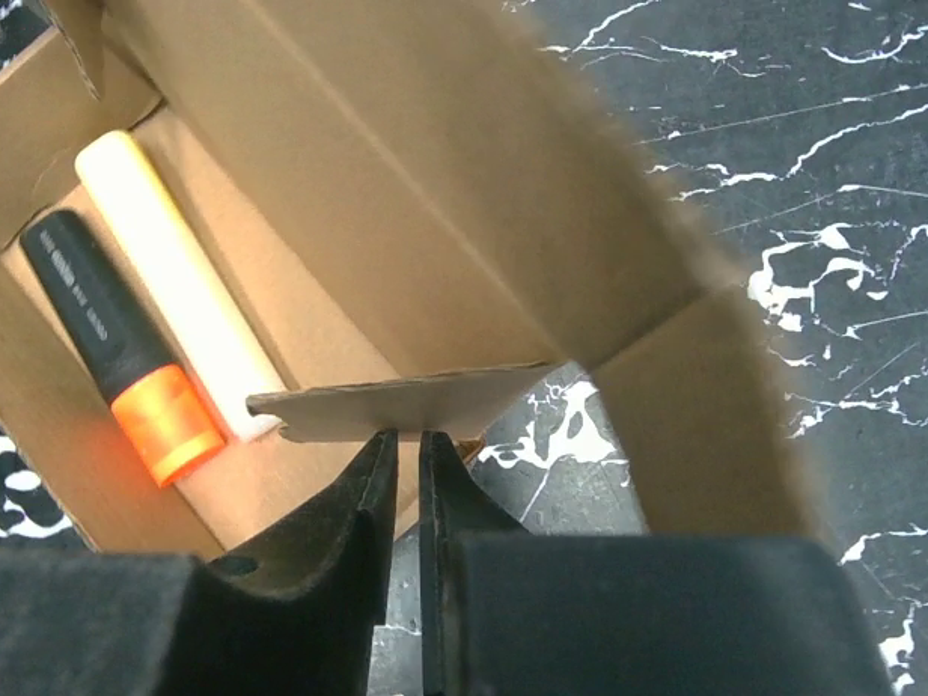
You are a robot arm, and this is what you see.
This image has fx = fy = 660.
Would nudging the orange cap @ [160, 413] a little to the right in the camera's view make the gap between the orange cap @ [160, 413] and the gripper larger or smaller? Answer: smaller
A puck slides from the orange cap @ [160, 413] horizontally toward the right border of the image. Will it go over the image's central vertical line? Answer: yes
